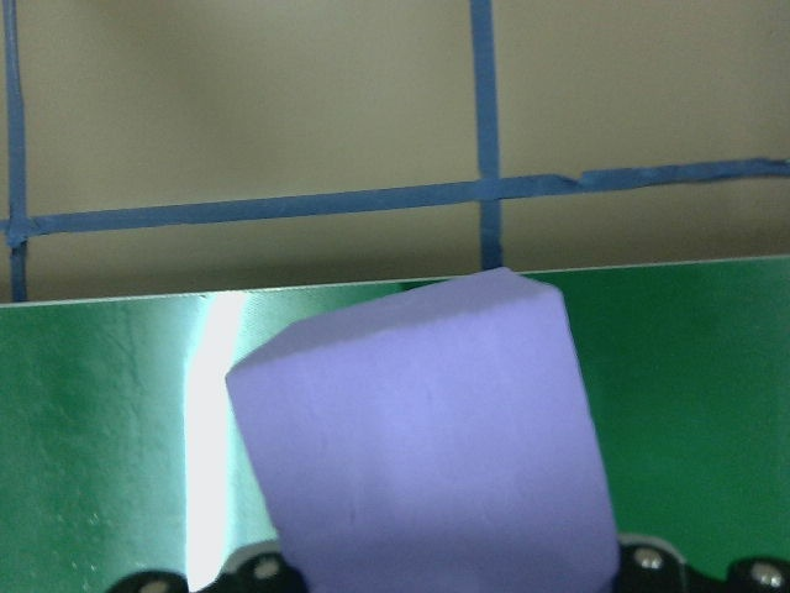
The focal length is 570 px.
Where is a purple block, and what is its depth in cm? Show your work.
Position in the image: (415, 423)
Edge pixels: (267, 499), (591, 420)
Size in the image = √((591 − 267)² + (499 − 420)²) = 333 px
Real size ≈ 6.7 cm
Distance from the camera = focal length × real size / size in the image = 570 × 6.7 / 333 = 11.5 cm
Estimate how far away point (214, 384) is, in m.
0.210
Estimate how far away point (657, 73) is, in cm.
25.5
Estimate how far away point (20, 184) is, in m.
0.297
